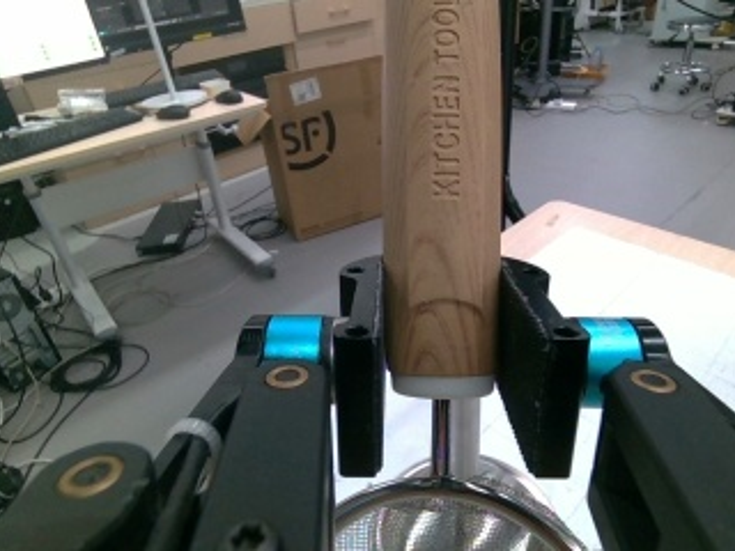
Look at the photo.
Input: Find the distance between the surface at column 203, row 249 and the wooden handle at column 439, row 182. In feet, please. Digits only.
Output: 7.0
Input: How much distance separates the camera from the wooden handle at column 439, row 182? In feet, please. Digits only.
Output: 0.3
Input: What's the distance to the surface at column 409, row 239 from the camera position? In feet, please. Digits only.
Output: 0.3
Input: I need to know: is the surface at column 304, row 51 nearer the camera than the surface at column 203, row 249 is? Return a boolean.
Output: false
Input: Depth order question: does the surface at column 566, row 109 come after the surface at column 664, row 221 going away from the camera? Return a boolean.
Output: true
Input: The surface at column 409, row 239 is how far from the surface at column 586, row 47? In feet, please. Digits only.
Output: 15.0
